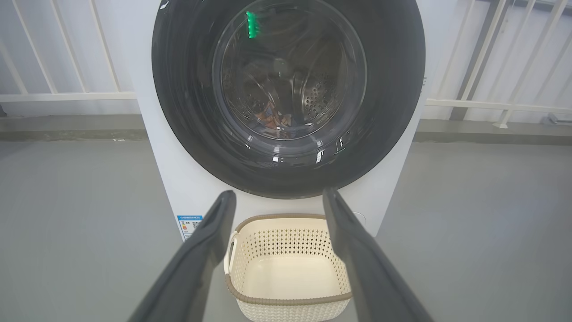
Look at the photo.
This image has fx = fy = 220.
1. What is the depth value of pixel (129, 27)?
Somewhere near 34.7 cm.
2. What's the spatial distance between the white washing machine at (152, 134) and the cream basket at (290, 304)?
I get 42.1 cm.
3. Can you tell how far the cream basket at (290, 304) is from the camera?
It's roughly 37.3 cm from the lens.
